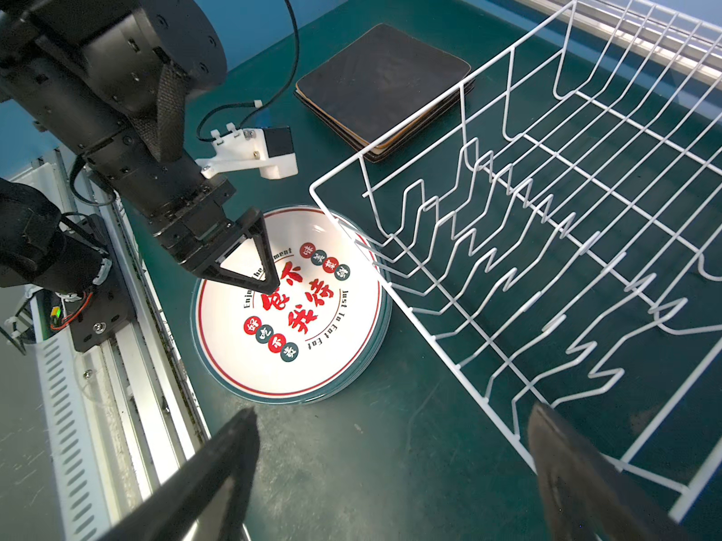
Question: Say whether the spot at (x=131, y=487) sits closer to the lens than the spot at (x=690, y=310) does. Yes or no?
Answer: No.

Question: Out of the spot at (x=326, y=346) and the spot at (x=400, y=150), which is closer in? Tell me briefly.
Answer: Going with the spot at (x=326, y=346).

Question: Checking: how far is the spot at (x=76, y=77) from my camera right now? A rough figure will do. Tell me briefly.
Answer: 18 cm.

